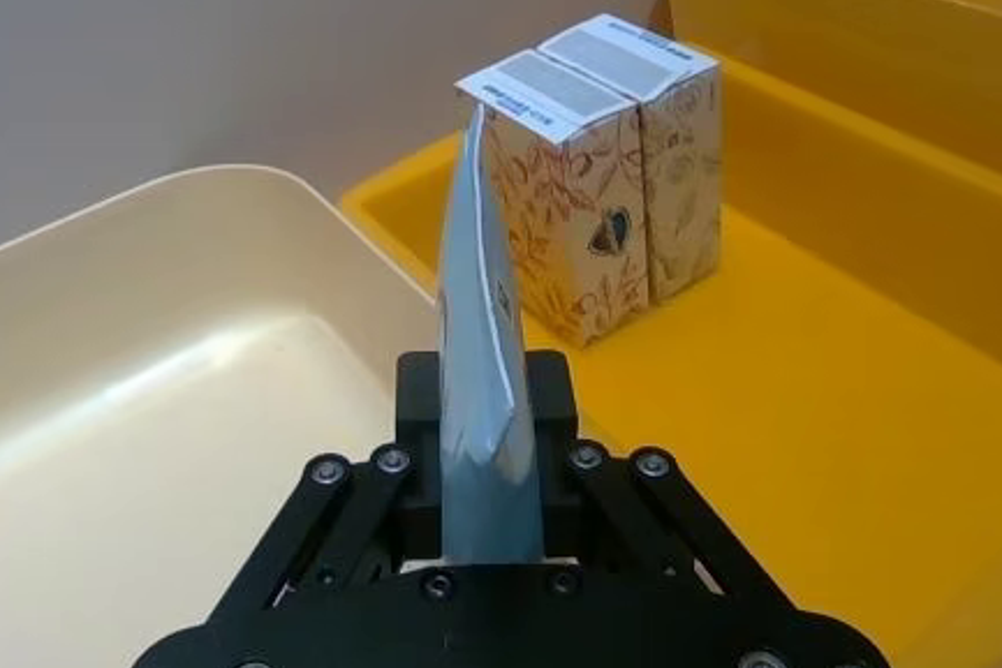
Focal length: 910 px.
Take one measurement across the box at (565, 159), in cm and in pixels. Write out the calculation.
Physical size ≈ 10.9 cm
Endpoints: (535, 53), (614, 326)
Size in the image = √((614 − 535)² + (326 − 53)²) = 284 px
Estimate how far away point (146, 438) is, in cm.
35.3
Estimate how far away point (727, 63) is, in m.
0.38
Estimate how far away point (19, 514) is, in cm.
33.2
